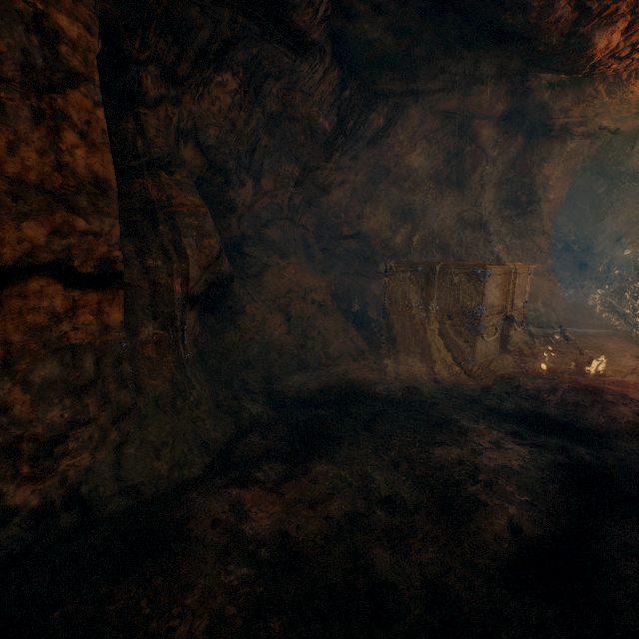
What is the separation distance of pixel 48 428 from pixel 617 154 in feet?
42.5

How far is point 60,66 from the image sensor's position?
5.87 feet

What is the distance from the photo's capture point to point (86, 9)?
198 centimetres

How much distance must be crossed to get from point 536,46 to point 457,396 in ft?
15.5

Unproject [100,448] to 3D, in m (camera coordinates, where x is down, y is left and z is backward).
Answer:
(0.89, 1.51, -2.20)

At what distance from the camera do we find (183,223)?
3.40 meters

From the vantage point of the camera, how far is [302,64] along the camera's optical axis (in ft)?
15.2

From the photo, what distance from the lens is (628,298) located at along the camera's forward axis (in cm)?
1214

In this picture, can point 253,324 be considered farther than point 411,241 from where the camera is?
No

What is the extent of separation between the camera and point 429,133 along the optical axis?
795cm

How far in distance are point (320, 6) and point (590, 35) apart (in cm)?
333

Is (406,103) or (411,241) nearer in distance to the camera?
(406,103)

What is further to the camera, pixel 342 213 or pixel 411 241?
pixel 411 241

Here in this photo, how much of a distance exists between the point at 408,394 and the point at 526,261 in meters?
7.52

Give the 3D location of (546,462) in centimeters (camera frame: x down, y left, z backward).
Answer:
(125, -199, -279)

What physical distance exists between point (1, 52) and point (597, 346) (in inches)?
368

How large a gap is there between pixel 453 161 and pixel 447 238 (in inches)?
87.8

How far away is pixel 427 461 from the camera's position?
279cm

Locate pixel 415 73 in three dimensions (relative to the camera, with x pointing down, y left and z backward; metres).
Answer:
(-4.51, -1.76, -5.85)

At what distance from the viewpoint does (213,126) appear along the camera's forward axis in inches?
176

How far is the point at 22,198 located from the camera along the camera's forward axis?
5.51ft

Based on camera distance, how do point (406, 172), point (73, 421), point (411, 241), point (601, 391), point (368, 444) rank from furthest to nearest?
point (411, 241) > point (406, 172) > point (601, 391) > point (368, 444) > point (73, 421)

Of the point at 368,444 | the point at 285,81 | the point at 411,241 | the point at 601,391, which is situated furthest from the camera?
the point at 411,241
